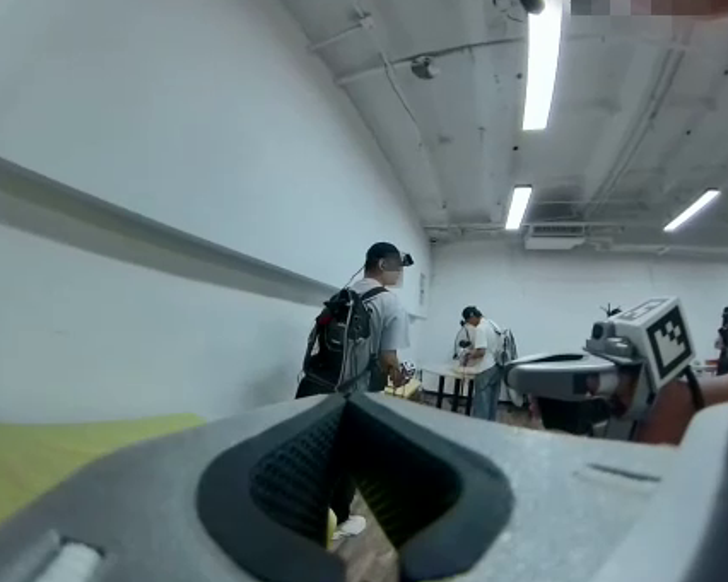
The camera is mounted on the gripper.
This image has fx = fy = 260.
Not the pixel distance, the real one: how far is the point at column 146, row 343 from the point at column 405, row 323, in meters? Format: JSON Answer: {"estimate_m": 1.178}
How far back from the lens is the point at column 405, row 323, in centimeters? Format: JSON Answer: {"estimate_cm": 133.7}
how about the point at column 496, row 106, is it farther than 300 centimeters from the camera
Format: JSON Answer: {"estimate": false}
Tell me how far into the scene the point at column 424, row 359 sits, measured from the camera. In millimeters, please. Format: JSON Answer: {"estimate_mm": 4660}
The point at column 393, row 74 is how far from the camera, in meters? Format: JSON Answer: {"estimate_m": 1.475}
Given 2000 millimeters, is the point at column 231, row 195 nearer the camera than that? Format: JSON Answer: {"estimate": true}
